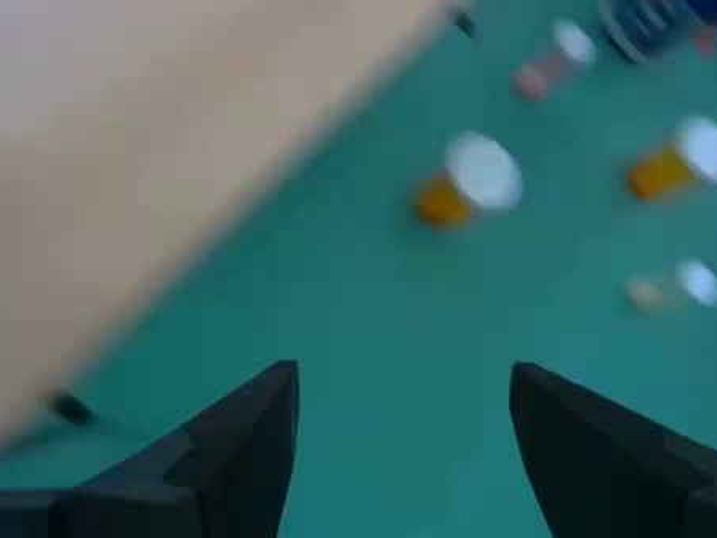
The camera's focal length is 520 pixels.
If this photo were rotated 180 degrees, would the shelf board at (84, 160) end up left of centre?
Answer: No.
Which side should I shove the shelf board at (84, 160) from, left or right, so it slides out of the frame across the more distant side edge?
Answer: Left.
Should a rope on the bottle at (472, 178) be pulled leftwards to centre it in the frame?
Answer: Yes.
